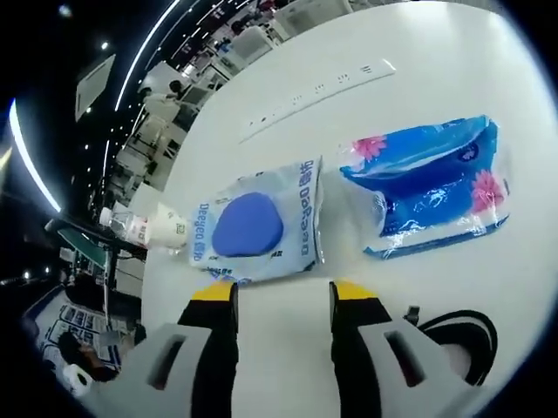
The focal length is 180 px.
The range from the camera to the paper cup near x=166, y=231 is 24.0 cm.
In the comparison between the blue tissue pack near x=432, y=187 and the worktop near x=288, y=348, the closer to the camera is the blue tissue pack.
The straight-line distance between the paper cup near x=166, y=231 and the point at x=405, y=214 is 29.8 cm.
